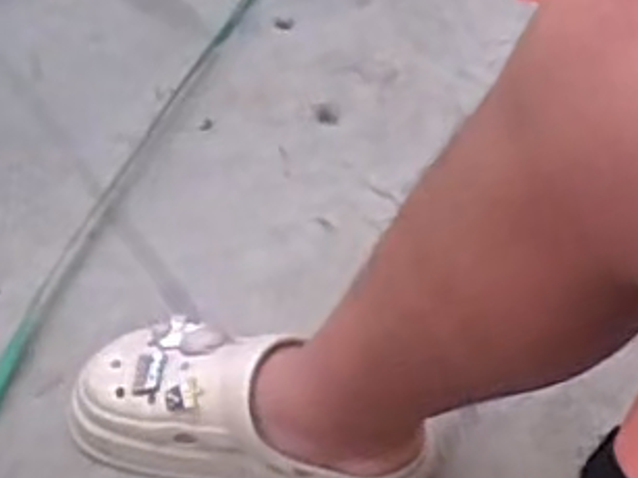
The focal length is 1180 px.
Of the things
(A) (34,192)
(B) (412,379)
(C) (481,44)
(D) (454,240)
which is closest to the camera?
(D) (454,240)

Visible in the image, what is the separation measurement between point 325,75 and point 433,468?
0.456 m

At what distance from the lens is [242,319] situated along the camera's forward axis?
3.259 feet

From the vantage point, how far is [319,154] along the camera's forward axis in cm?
109.9

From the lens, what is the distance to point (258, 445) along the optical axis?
836mm

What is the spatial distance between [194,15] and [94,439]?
1.700 ft

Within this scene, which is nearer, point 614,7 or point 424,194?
point 614,7

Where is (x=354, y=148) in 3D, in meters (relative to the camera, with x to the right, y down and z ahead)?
(0.033, -0.085, 1.102)

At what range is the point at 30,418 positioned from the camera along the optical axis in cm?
92.9

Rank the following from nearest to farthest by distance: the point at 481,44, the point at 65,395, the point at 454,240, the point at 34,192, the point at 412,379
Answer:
1. the point at 454,240
2. the point at 412,379
3. the point at 65,395
4. the point at 34,192
5. the point at 481,44

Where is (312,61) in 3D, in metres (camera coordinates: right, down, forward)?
(-0.006, -0.181, 1.190)

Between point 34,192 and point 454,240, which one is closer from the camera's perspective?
point 454,240

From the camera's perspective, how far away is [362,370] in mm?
700

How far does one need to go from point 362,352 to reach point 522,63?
9.71 inches

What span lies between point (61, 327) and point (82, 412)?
0.109m

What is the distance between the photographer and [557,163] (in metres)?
0.480

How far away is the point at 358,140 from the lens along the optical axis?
43.76 inches

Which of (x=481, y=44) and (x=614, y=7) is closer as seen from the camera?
(x=614, y=7)

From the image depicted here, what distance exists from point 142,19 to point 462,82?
1.131ft

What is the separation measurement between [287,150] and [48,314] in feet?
0.869

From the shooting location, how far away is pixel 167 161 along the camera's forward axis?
1091 mm

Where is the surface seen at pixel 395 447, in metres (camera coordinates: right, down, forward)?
(0.054, 0.143, 0.823)

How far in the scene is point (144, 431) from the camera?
0.868 metres
